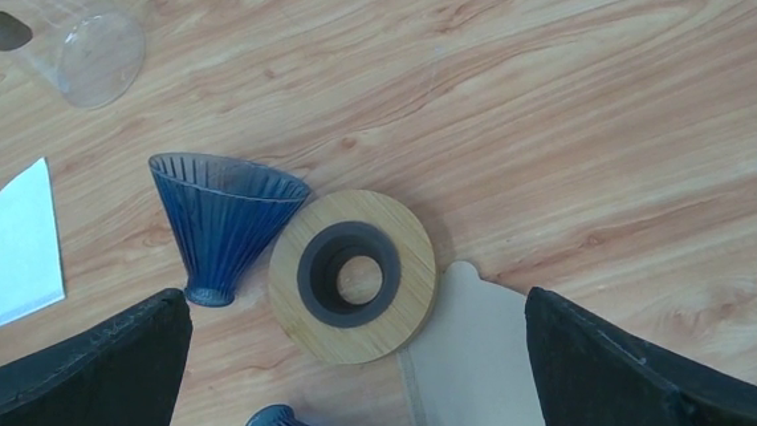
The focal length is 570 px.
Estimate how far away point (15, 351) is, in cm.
40.9
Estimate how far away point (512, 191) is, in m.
0.33
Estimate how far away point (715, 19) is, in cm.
31.8
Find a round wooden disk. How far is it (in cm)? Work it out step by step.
Pixel: (349, 345)
Opposite edges: (353, 190), (353, 362)
Size in the image = 362 - 190 = 172 px
Actual size ≈ 9.8 cm
Depth = focal length · actual size / size in the image = 570 · 9.8 / 172 = 32.5 cm
